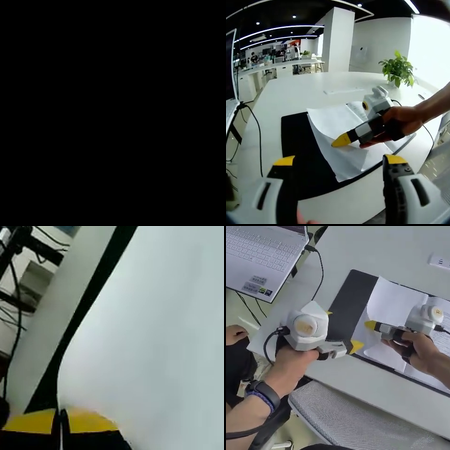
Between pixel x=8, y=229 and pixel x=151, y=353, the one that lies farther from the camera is pixel x=8, y=229.
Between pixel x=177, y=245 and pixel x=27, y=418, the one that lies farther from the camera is pixel x=177, y=245.
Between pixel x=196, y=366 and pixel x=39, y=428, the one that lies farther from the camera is pixel x=196, y=366.
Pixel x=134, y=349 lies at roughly 15.7 cm from the camera.
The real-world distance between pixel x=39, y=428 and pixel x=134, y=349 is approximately 8.9 cm.
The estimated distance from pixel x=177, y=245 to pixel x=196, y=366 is 10.2 cm.
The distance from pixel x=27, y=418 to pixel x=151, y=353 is 8.6 cm.
